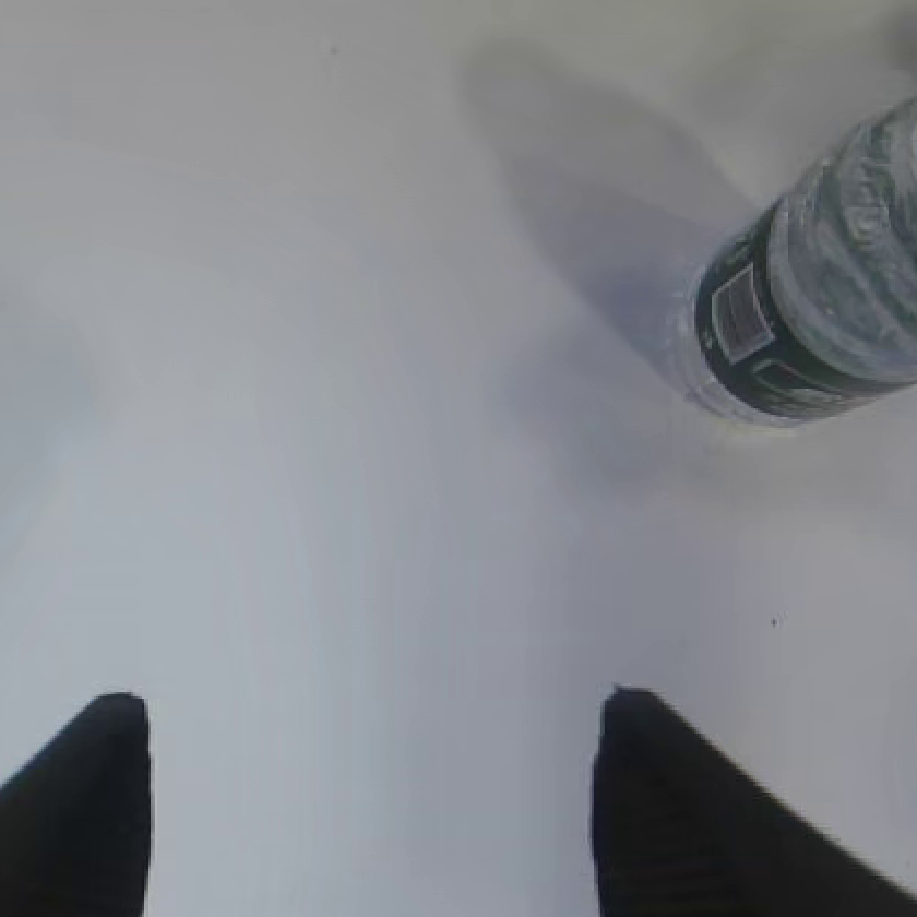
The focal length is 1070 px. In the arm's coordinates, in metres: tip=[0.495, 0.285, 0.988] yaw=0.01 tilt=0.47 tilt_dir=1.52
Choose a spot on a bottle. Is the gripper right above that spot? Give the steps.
Bottle: at (898, 263)
Going straight down, the gripper lands at: (340, 663)
Gap right in the image ~ 0.114 m
Gap up in the image ~ 0.091 m
Image right, in the arm's axes = (cos(yaw), sin(yaw)) = (cos(0.01), sin(0.01)) = (1.000, 0.010)
Image up, in the arm's axes = (-sin(yaw), cos(yaw)) = (-0.010, 1.000)
Move = gap right * image right + gap up * image up = 0.114 * (1.000, 0.010) + 0.091 * (-0.010, 1.000) = (0.113, 0.092) m
Target = tip + move = (0.495, 0.285) + (0.113, 0.092) = (0.608, 0.377) m
Length of the move = sqrt(0.113**2 + 0.092**2) = 0.146 m
Lined up (within 0.02 m)? 0.146 >= 0.02, so no
